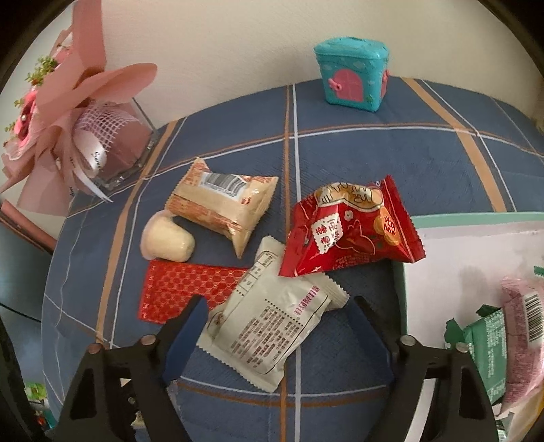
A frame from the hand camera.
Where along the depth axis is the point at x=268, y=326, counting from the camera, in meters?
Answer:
0.109
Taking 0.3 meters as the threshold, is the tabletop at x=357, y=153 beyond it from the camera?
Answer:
no
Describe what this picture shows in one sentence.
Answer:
A gripper reaches toward a pile of shiny wrapped packets on a dark blue striped cloth, with a small teal box behind them and a white-lined container with a green edge at the right.
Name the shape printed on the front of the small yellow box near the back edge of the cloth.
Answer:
The box is teal; its front has a pinkish-red rounded shape.
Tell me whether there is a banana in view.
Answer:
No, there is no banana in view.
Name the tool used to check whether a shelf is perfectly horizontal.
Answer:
A spirit level
